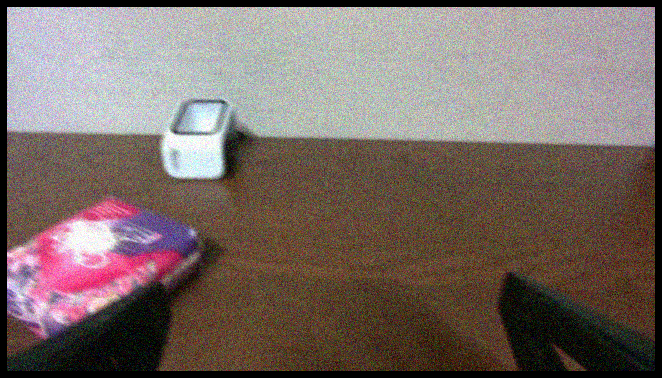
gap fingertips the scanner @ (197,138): 17 inches
